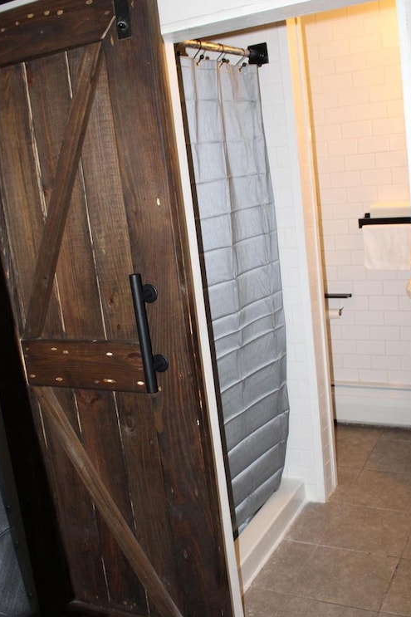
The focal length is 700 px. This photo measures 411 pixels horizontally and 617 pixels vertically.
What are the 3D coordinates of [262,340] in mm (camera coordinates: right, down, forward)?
(256, 141, 3147)

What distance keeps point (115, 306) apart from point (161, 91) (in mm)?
667

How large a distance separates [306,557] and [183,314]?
149 centimetres

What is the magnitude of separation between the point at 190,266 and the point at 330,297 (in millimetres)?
2313

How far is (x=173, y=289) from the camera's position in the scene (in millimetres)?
2104

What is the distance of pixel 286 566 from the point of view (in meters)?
2.98

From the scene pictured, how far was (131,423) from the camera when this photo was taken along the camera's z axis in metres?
2.31

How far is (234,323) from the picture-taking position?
2918 millimetres

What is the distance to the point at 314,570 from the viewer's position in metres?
2.94

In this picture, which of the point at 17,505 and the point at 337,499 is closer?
the point at 17,505

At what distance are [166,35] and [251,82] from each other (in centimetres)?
109

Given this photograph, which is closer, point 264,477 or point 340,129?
point 264,477

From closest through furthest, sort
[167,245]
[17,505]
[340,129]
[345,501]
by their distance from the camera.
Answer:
[167,245]
[17,505]
[345,501]
[340,129]

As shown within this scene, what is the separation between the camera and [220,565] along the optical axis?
7.52ft

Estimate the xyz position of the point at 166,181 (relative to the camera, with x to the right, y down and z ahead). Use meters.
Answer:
(-0.11, -0.37, 2.05)

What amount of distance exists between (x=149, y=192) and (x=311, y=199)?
4.69 ft

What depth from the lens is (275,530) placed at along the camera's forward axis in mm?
3146

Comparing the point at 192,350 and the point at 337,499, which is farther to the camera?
the point at 337,499

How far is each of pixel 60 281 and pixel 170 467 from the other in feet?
2.32

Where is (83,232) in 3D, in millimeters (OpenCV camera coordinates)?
(-385, -238, 2222)

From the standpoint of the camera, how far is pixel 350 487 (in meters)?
3.57

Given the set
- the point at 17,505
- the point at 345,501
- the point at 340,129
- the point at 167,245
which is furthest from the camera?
the point at 340,129

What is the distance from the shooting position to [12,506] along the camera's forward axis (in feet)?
9.56
